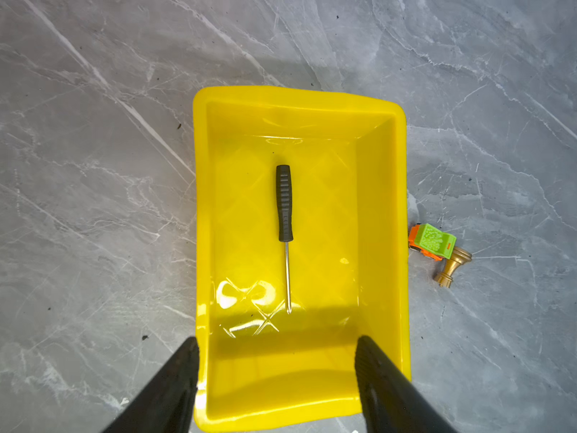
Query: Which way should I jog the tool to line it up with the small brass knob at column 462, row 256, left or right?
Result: Right, that's it.
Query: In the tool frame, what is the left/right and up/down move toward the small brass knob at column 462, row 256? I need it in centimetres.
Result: It's 20.6 centimetres to the right and 7.9 centimetres down in the gripper's frame.
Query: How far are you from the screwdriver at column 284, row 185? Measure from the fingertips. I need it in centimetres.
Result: My estimate: 17.1 centimetres.
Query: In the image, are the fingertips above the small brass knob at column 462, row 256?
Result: No.
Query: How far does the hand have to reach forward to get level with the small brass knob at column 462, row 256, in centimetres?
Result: 16.5 centimetres in the pointing direction.
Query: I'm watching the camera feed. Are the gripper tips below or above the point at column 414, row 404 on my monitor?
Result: The gripper tips appear above the point at column 414, row 404 in the 2D image.
